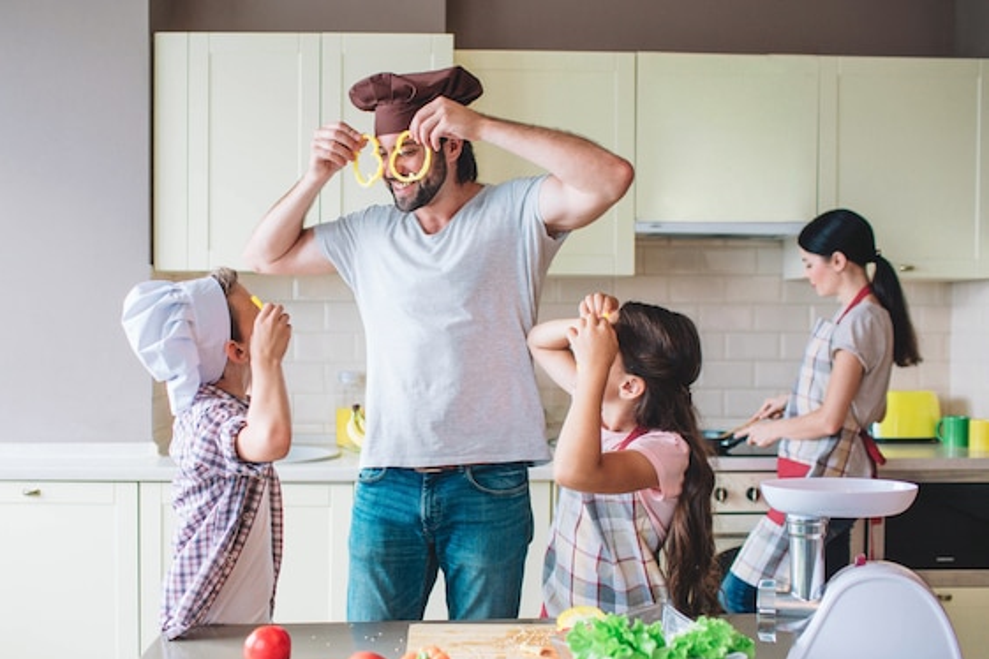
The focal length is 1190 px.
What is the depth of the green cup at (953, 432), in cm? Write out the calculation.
Edge pixels: (953, 415), (953, 448)
Physical size: about 11.7 cm
Size in pixels = 448 - 415 = 33 px
Distance from the camera = focal length * physical size / size in pixels = 1190 * 11.7 / 33 = 421.9 cm
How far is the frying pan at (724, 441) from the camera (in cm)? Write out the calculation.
Edge pixels: (703, 439), (746, 439)
Physical size: about 13.6 cm
Size in pixels = 746 - 703 = 43 px
Distance from the camera = focal length * physical size / size in pixels = 1190 * 13.6 / 43 = 376.4 cm
